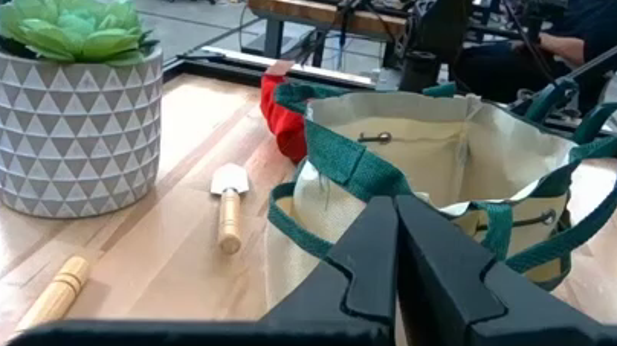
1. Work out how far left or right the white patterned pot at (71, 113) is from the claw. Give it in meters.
0.214 m left.
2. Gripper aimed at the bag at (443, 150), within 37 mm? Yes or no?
No.
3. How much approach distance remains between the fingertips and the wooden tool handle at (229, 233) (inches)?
9.2 in.
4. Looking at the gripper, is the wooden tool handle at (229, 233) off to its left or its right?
Left.
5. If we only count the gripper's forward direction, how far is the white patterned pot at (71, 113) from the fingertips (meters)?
0.249 m.
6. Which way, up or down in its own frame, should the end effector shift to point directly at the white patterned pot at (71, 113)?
Down.
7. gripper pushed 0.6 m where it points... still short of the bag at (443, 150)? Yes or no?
No.
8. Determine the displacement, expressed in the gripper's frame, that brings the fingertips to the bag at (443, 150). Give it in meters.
0.058 m right / 0.071 m down / 0.234 m forward.
